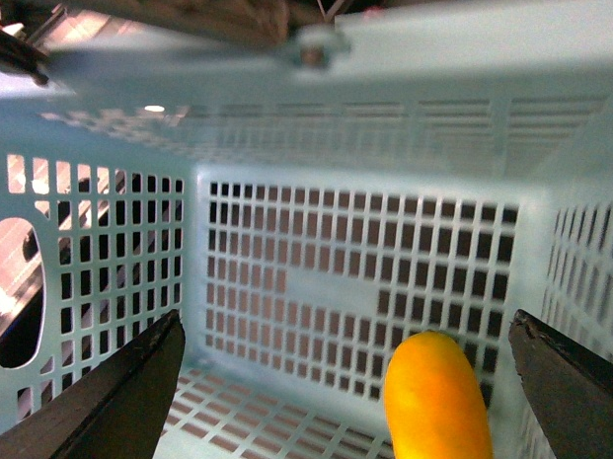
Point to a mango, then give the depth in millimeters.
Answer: (435,406), 236 millimetres
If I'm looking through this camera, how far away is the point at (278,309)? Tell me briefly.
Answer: Looks like 360 millimetres.
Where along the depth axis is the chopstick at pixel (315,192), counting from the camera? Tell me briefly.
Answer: There isn't a chopstick in this view.
